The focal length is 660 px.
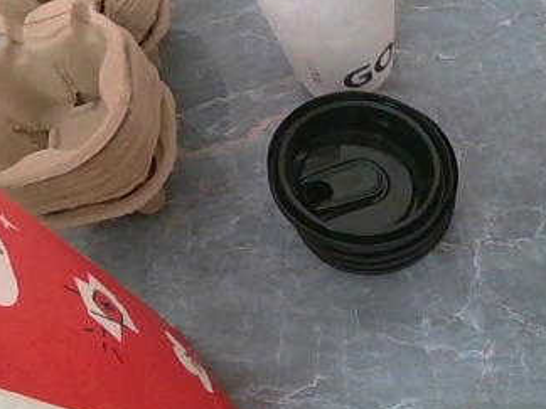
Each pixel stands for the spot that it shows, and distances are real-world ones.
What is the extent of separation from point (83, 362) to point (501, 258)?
238 millimetres

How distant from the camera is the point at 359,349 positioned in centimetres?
34.6

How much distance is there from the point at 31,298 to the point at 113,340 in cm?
4.4

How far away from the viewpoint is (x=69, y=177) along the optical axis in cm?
32.9

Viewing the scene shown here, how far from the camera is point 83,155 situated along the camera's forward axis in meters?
0.326

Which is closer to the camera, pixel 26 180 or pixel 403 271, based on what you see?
pixel 26 180

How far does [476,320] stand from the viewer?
0.337 meters

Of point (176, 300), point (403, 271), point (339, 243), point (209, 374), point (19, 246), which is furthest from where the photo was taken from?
point (176, 300)

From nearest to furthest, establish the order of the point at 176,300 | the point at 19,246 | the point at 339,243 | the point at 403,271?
the point at 19,246 < the point at 339,243 < the point at 403,271 < the point at 176,300

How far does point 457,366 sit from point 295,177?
0.413 ft

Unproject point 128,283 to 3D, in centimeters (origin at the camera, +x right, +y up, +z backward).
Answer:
(-8.8, -4.9, -40.2)

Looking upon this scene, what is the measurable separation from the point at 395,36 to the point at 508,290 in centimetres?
18.5

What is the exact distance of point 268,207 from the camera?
39.9 cm

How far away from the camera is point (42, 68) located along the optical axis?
0.389 m

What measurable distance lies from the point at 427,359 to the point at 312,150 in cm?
12.3

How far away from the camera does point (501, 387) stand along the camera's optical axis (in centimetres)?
31.9

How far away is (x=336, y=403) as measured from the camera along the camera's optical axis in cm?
33.6

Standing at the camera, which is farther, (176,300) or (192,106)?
(192,106)

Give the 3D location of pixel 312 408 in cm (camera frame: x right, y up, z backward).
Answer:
(2.1, -10.6, -33.8)

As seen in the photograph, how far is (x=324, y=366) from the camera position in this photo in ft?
1.138

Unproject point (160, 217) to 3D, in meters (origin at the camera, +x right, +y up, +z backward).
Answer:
(-0.071, -0.009, -0.417)

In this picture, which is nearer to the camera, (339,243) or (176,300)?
(339,243)

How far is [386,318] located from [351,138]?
0.098 metres
